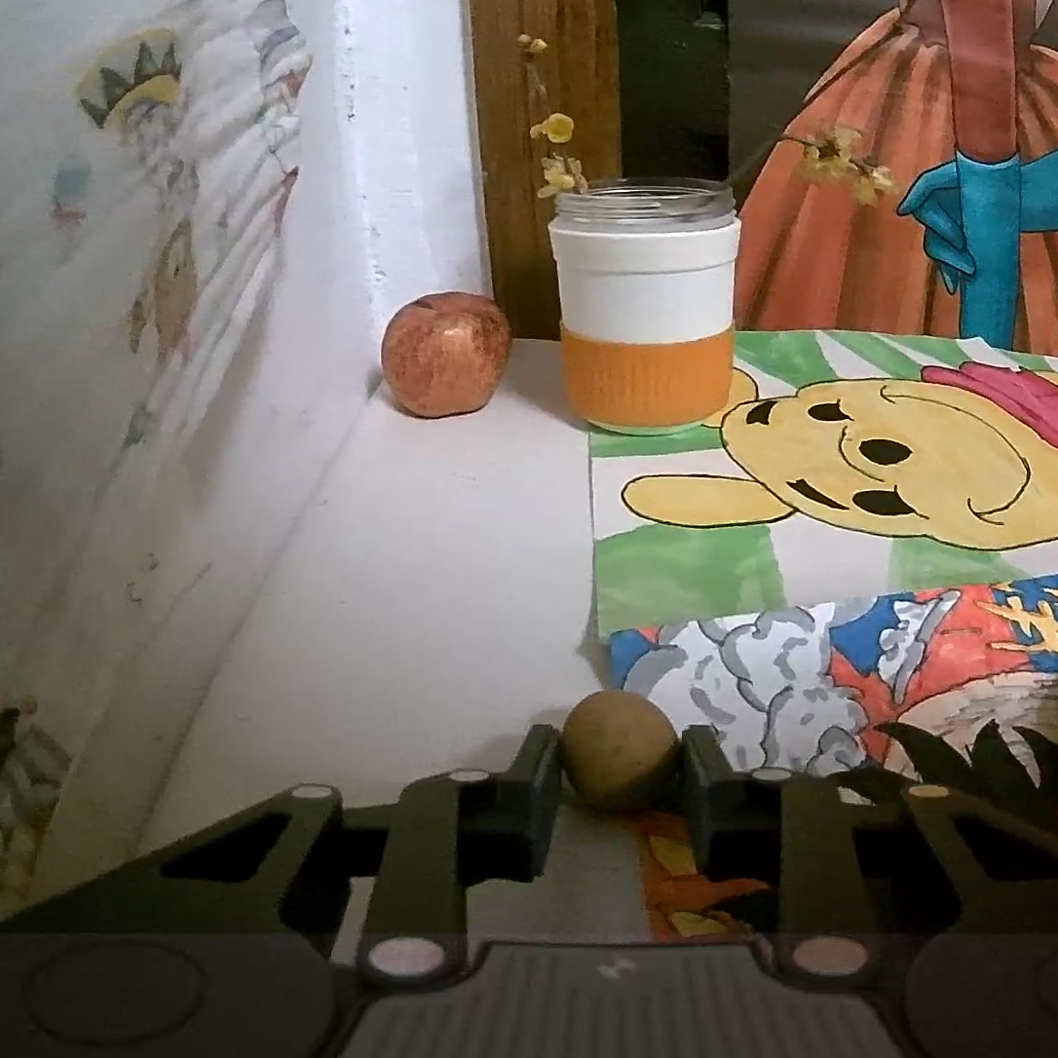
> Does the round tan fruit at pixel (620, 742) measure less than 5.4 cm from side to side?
Yes.
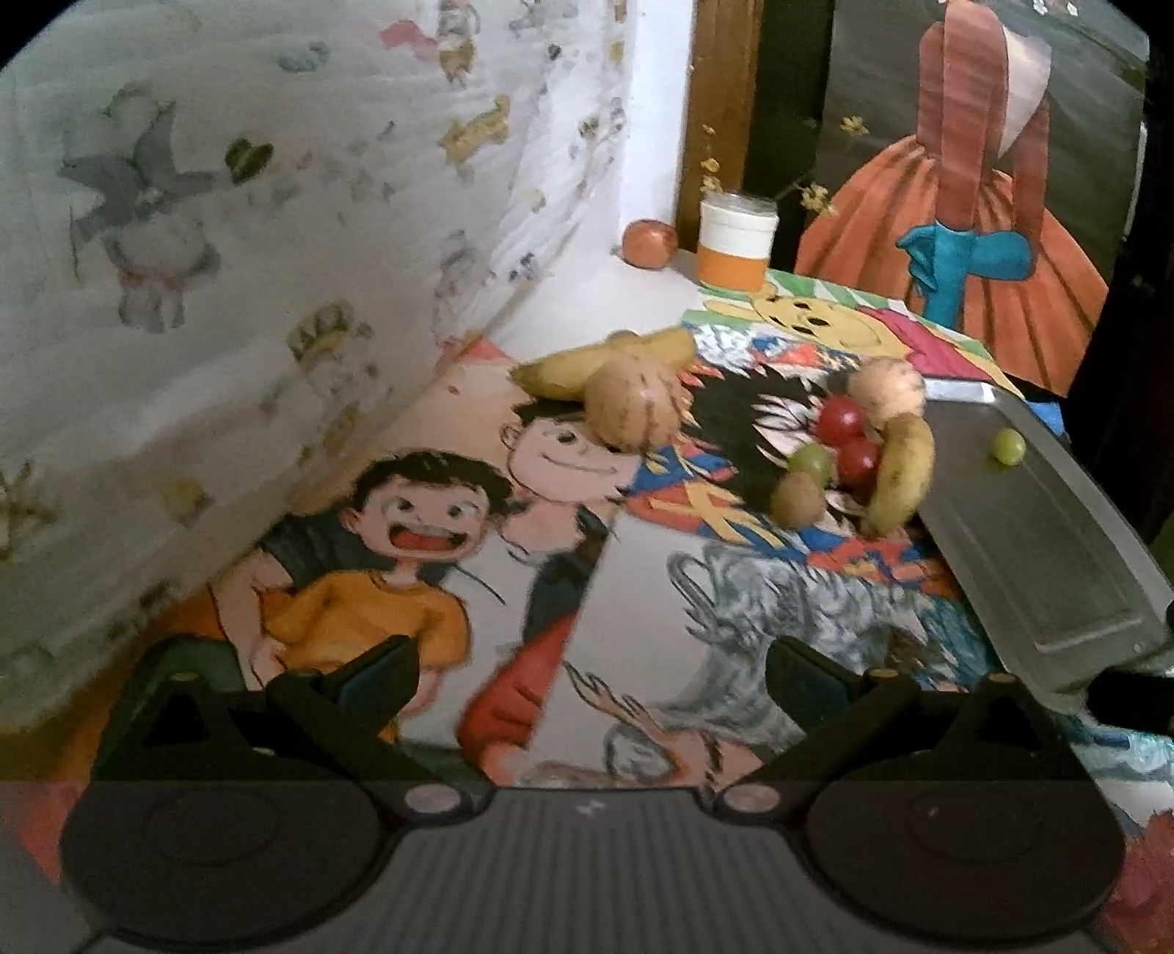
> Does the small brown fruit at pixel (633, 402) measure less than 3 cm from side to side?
No.
